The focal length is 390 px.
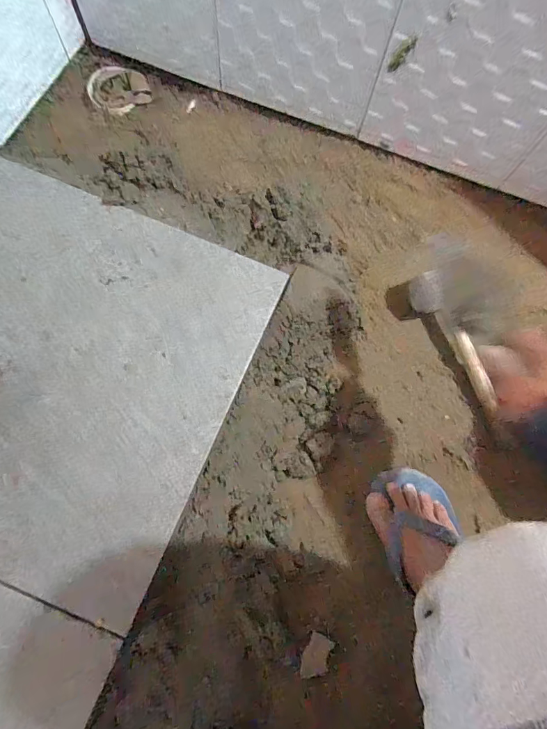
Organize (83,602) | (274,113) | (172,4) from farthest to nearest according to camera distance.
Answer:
(274,113), (172,4), (83,602)

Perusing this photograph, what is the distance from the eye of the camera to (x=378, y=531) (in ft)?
1.71

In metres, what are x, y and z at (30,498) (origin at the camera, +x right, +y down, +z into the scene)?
(-0.295, 0.162, 0.475)

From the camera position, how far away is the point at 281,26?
1.844ft

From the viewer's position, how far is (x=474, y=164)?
625mm

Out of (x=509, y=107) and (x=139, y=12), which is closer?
(x=509, y=107)

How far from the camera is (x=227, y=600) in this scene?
0.50 meters

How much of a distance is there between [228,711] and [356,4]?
89.1 centimetres

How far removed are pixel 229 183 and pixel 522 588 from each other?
0.66 m

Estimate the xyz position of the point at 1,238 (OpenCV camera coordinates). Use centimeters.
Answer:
(-40.0, -18.6, 57.6)

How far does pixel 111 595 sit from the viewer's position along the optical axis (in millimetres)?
455

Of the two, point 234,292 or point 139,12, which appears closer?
point 234,292

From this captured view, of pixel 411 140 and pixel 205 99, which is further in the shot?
pixel 205 99

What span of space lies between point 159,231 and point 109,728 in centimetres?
62.4

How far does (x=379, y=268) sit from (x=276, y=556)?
459 mm

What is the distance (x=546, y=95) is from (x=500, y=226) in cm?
19.6

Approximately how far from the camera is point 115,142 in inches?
26.22

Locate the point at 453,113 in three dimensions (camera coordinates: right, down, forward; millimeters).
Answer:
(263, -367, 574)

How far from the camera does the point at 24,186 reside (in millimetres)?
600

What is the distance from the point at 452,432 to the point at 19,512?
0.58 metres

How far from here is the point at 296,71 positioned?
612 millimetres

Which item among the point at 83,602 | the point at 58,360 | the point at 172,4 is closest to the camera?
the point at 83,602

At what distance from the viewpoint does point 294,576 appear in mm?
520
